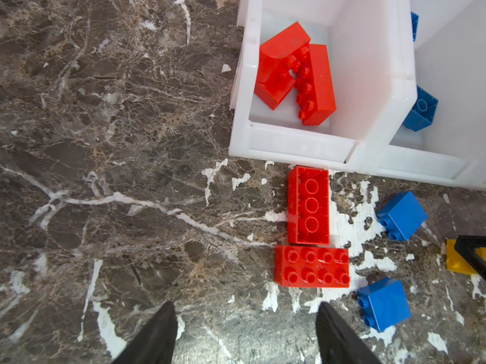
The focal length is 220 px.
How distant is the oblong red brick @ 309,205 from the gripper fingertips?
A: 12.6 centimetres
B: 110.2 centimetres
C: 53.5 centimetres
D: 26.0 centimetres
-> A
